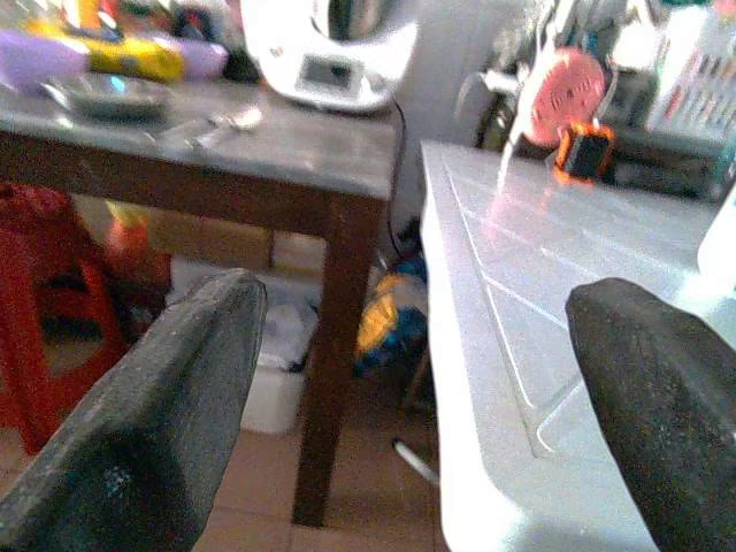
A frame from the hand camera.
how far away is point 35,129 from point 710,122
Answer in centimetres. Reply in plain English.

In the real scene, point 710,122 and point 35,129 are separated by 101.7cm, point to point.

how far away is point 102,50 from point 562,163
Answer in centimetres. Reply in plain English.

In the real scene, point 562,163 and point 102,50 are separated by 81.8cm, point to point.

how far away is point 519,43 from point 441,311
Answer in centimetres. Reply in plain English.

In the real scene, point 441,311 and point 519,43 are separated by 78.6cm, point to point.

